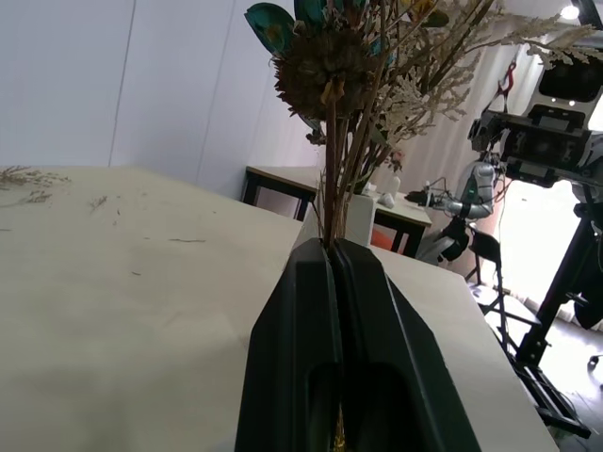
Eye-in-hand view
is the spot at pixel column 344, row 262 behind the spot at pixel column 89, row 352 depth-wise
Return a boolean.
false
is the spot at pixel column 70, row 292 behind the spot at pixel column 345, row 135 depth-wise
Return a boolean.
true
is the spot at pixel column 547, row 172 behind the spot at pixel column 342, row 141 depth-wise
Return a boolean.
true
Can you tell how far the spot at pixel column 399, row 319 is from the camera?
6.6 centimeters
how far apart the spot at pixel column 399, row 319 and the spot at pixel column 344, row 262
1.7 centimeters
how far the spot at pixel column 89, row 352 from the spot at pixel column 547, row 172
34.9 centimeters
